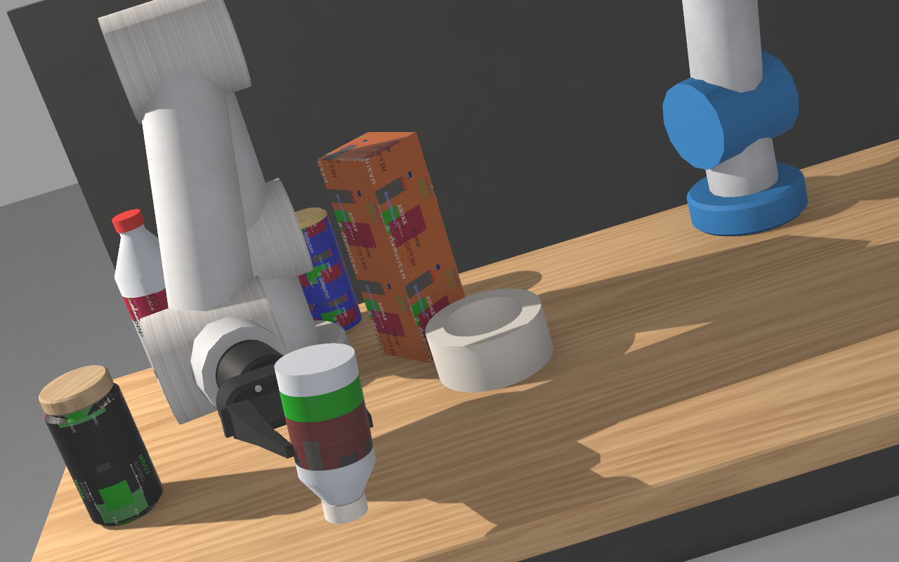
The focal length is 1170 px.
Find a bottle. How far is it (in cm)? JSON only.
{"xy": [328, 426], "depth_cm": 75.0}
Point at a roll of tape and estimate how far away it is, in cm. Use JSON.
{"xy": [492, 350], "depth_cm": 103.5}
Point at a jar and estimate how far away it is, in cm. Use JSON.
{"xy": [101, 445], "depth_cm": 97.9}
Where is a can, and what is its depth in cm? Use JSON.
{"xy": [327, 273], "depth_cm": 122.4}
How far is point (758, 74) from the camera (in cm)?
116.5
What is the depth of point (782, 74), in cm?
118.1
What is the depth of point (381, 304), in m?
1.14
